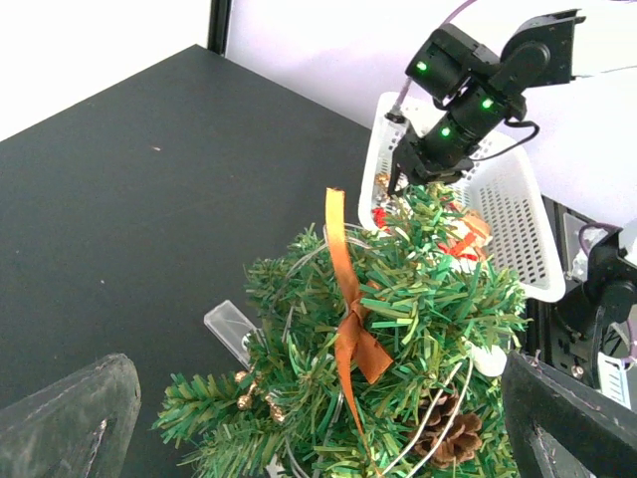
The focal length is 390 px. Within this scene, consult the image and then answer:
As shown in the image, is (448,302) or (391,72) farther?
(391,72)

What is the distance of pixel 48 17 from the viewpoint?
18.44 inches

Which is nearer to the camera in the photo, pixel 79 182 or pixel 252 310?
pixel 252 310

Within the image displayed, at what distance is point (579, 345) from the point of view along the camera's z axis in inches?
21.09

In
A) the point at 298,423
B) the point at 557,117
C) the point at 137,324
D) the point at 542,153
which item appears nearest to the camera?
the point at 298,423

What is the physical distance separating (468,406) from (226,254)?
1.126 ft

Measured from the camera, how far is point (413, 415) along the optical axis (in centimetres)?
16.5

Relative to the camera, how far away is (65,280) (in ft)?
1.307

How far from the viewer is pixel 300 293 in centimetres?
21.9

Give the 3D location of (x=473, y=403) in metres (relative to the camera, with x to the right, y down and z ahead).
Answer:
(0.079, 0.083, 0.200)

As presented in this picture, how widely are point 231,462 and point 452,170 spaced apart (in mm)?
431

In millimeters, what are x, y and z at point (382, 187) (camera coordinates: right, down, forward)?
(99, -86, 625)

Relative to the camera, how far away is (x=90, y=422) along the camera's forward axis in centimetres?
7.7

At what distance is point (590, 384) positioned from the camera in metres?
0.501

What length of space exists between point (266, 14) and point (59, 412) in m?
0.833

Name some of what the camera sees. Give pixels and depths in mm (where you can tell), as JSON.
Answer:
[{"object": "orange ribbon", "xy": [349, 299], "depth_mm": 201}, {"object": "gold berry sprig", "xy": [254, 390]}, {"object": "clear plastic box", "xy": [231, 329]}, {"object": "tree", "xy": [418, 299], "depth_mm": 157}, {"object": "pine cone", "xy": [453, 429]}]

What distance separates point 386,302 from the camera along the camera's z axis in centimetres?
15.5

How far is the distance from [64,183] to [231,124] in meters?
0.264
